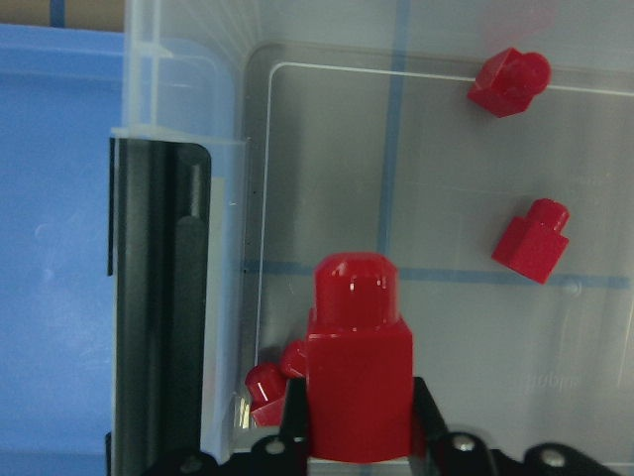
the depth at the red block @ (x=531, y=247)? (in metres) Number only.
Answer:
0.323
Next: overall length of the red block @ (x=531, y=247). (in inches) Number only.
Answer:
2.3
